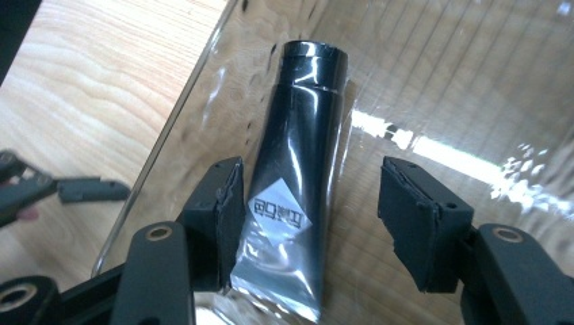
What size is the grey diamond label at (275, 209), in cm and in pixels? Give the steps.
True size ≈ 2.6 cm
Endpoints: (264, 191), (293, 236)
Size in pixels = sqrt((293 - 264)^2 + (236 - 191)^2) = 54 px
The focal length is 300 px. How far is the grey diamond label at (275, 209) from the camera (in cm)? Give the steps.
Depth = focal length * true size / size in pixels = 300 * 2.6 / 54 = 14.4 cm
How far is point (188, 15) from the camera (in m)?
0.227
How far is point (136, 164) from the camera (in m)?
0.227
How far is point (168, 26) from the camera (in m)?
0.232
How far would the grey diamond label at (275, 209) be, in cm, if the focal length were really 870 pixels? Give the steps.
Depth = focal length * true size / size in pixels = 870 * 2.6 / 54 = 41.9 cm
